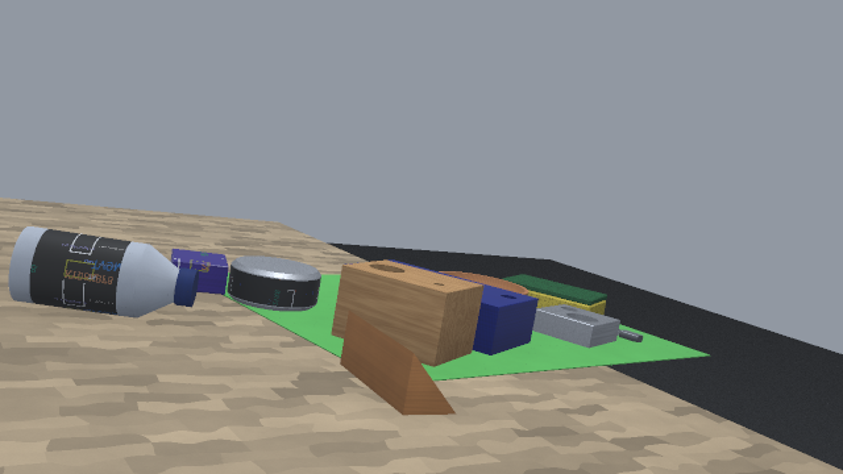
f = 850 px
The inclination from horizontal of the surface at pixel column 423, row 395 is 90 deg.
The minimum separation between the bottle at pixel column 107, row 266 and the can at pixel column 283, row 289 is 79 millimetres.
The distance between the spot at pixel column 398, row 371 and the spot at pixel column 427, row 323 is 121 millimetres.
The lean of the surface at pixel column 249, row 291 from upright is 0 deg.
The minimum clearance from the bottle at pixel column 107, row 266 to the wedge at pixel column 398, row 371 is 127 millimetres.
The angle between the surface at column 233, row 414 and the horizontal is 0 deg.
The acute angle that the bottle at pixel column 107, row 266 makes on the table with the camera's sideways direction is 6 deg.
